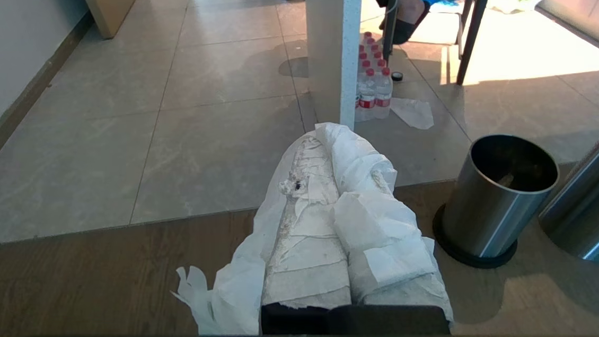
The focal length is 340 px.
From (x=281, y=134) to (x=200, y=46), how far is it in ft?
3.045

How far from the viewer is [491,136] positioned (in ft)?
2.785

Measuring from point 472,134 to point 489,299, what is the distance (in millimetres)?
651

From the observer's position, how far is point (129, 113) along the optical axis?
58.85 inches

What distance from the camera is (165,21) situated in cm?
220.2

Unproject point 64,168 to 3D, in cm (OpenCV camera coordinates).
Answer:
(-86.7, 0.0, 126.7)

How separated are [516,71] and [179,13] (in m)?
2.038

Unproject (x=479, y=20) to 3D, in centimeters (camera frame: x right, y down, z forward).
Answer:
(71.0, -58.6, 132.6)

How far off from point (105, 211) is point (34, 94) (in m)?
0.903

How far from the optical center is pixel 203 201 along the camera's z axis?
1126 mm

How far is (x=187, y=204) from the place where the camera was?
1122mm

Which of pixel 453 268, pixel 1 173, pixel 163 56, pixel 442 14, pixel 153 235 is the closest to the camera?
pixel 453 268

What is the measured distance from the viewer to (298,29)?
2.004 m

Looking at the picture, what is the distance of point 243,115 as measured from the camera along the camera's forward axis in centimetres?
144.4

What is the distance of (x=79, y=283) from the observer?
3.106 feet

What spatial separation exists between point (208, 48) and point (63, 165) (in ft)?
3.181

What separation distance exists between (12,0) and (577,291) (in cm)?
238.0

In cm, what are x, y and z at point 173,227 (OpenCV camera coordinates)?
(-38.8, 18.1, 106.0)

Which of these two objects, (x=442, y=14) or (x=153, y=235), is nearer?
(x=153, y=235)

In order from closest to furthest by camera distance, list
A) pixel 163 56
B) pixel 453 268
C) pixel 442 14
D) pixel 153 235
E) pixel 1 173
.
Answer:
pixel 453 268, pixel 153 235, pixel 1 173, pixel 163 56, pixel 442 14

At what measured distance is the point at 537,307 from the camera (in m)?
0.842

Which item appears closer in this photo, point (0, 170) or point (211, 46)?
point (0, 170)

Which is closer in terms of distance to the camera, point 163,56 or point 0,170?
point 0,170
